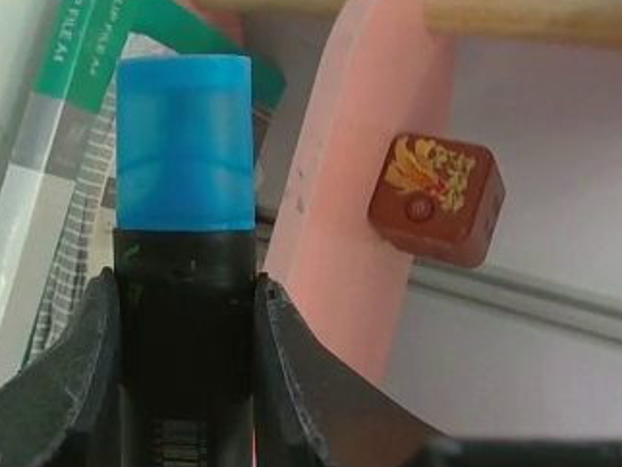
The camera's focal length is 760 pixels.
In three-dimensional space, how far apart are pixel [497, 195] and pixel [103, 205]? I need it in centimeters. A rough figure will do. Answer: ~23 centimeters
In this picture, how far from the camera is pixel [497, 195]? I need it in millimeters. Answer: About 444 millimeters from the camera.
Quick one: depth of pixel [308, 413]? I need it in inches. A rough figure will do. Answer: About 3 inches from the camera.
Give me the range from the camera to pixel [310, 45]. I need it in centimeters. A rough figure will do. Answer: It's about 58 centimeters away.
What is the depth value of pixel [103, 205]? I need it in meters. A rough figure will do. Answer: Maybe 0.45 meters.
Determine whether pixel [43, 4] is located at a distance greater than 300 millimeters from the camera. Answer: yep
